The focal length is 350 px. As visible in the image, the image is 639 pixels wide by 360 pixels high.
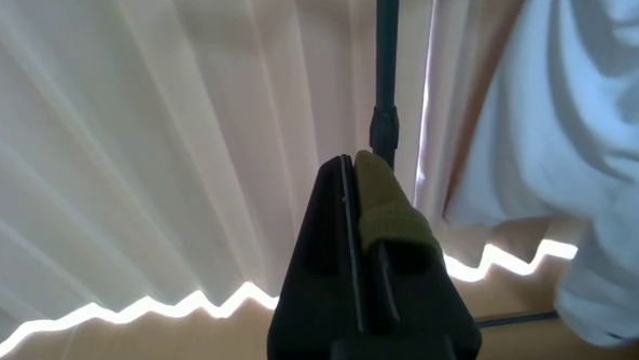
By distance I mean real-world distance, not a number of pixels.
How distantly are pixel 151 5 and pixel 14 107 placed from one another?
0.293m

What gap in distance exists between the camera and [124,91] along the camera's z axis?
543 mm

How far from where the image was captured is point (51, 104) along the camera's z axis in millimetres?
550

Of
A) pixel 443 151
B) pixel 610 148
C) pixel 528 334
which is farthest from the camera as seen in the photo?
pixel 528 334

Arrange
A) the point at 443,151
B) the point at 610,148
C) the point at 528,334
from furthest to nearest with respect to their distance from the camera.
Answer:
the point at 528,334 → the point at 443,151 → the point at 610,148

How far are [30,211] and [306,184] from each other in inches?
21.26

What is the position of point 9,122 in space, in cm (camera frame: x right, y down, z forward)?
(-49.3, -9.1, 57.0)

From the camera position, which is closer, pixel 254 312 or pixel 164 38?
pixel 164 38

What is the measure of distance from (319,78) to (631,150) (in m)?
0.437

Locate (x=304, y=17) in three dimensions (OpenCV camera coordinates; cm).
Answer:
(-2.1, -22.6, 49.6)

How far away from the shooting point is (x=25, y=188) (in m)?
0.659

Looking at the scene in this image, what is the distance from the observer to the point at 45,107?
1.818ft

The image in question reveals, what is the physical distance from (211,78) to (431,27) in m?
0.327

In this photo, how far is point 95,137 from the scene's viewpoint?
0.596 m

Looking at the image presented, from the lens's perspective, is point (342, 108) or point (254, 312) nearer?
point (342, 108)

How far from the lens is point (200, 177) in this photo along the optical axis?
2.155ft

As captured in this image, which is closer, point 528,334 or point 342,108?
point 342,108

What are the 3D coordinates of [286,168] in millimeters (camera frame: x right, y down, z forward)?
(-62, -21, 661)

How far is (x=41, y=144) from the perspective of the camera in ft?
1.956

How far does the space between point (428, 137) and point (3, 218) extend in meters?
0.838

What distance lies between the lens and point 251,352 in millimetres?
1003

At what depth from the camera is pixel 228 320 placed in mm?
1075

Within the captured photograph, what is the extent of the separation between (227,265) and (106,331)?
53.9 cm
